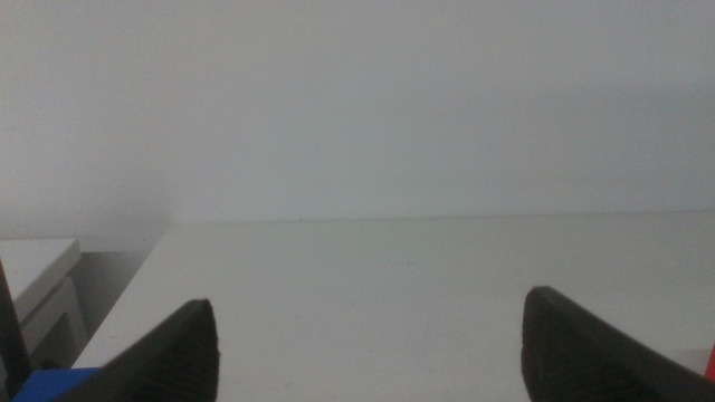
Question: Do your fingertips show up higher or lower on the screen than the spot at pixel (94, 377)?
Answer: higher

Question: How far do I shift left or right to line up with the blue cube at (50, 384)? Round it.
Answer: left 19 cm

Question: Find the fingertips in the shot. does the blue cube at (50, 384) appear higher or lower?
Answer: lower

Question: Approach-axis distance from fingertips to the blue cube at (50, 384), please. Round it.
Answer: approximately 15 cm

